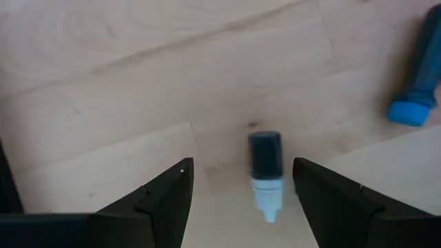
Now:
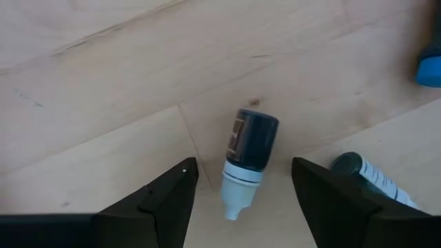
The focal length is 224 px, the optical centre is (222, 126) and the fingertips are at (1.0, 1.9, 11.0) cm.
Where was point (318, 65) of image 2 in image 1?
[308, 97]
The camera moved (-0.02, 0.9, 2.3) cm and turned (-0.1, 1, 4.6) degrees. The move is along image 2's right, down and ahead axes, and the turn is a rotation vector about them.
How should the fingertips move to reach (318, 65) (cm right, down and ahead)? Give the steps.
Match in image 1: (308, 97)
Lens distortion: small
Without the rotation = (308, 97) rotated by (0.1, -1, -4.6) degrees = (301, 90)
Disparity in y = 90 - 65 = 25 px
Pixels from centre = 90 - 126 = -36 px
Depth = (focal length * move down - pixels from centre * move ahead) / disparity = (224 * 0.9 - (-36) * 2.3) / 25 = (201.6 - (-82.8)) / 25 = 284.4 / 25 = 11.4 cm
Right of the camera = (x - centre x) * depth / focal length = (318 - 222) * 11.4 / 224 = 4.9 cm
Down from the camera = (y - centre y) * depth / focal length = (65 - 126) * 11.4 / 224 = -3.1 cm
From the fingertips = (right, down, depth) - fingertips = (4.9, -3.1, 11.4) - (1.0, 1.9, 11.0) = (3.9, -5.0, 0.4) cm
Between the fingers? no
